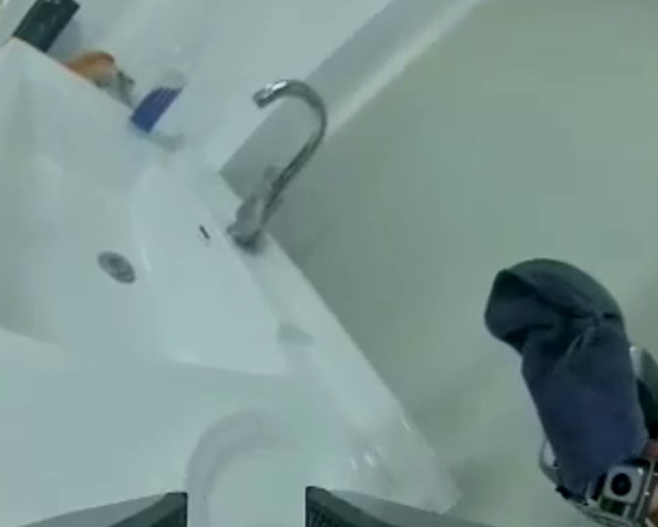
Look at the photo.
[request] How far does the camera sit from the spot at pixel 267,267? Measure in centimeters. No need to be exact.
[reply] about 54 centimeters
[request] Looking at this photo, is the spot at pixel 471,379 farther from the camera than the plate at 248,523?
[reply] yes
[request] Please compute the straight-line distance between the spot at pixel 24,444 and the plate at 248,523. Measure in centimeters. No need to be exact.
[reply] about 12 centimeters
